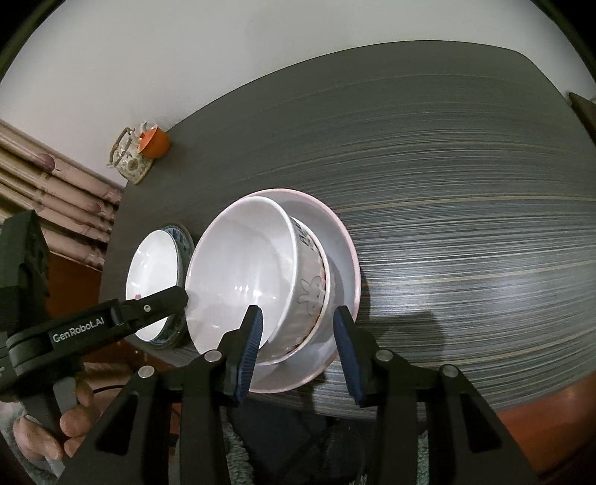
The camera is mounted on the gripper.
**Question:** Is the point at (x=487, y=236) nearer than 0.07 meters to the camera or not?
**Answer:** Nope.

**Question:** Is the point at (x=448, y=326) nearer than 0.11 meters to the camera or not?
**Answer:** Nope.

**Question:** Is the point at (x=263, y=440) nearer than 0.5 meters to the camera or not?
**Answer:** Yep.

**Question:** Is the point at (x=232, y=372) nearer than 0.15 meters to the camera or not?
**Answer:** Yep.

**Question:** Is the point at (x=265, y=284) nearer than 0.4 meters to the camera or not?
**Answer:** Yep.

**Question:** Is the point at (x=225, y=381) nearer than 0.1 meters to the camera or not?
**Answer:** Yep.

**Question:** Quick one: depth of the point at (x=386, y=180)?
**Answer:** 0.213 meters.

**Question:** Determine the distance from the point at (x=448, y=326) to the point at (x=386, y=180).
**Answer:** 0.150 meters.

